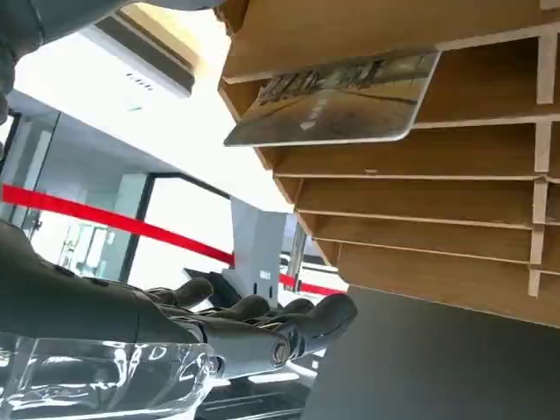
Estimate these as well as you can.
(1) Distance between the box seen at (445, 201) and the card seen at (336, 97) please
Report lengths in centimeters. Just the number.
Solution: 7.7
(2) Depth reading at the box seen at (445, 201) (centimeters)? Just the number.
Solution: 16.0
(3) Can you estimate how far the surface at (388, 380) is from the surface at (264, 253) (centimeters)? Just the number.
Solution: 135.9
